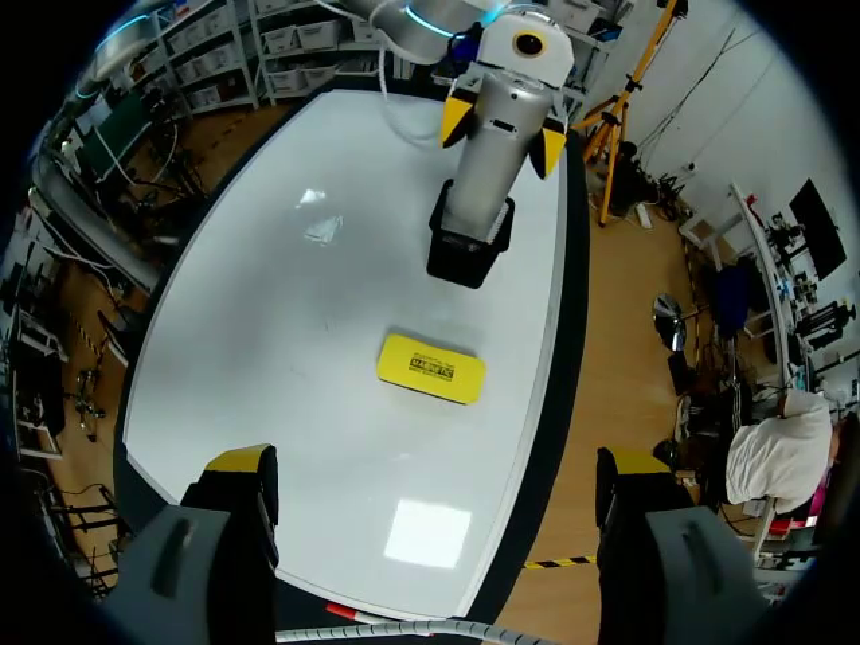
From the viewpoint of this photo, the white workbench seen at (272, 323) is 30.9 cm away.
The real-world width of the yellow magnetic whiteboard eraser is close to 4.7 cm.
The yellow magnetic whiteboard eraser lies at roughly 28.7 cm from the camera.
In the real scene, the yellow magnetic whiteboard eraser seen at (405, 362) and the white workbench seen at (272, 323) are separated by 17.8 cm, point to point.
